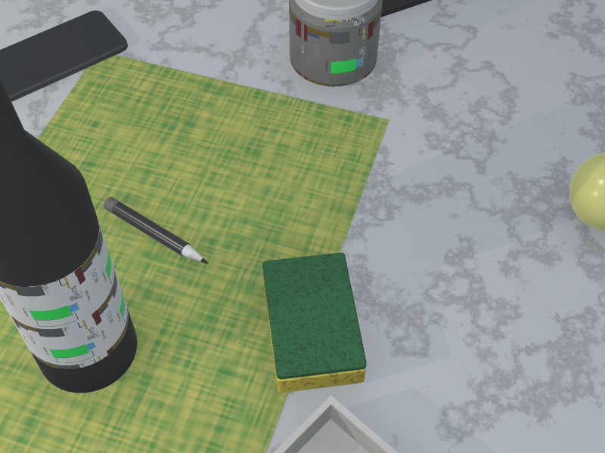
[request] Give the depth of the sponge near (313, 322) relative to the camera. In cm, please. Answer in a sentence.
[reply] In this image, the depth of the sponge near (313, 322) is roughly 62.6 centimeters.
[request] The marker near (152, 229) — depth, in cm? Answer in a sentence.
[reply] The marker near (152, 229) appears at a camera distance of 69.9 centimeters.
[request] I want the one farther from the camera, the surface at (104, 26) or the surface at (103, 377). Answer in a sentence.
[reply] Ranking the surface at (104, 26) and the surface at (103, 377) by depth, the farther comes out as the surface at (104, 26).
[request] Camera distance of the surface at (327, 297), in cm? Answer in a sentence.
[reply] From where the picture was taken, the surface at (327, 297) is about 63.9 centimeters away.
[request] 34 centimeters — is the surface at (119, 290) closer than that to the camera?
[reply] Nope.
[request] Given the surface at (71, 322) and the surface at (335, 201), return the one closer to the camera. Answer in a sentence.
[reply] Checking the surface at (71, 322) against the surface at (335, 201), the one with less depth is the surface at (71, 322).
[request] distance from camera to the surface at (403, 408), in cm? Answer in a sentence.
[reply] Along the camera's viewing axis, the surface at (403, 408) is 61.8 centimeters out.
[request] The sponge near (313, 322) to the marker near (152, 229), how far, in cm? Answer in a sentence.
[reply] Measured point to point, the sponge near (313, 322) and the marker near (152, 229) are 16.8 centimeters apart.
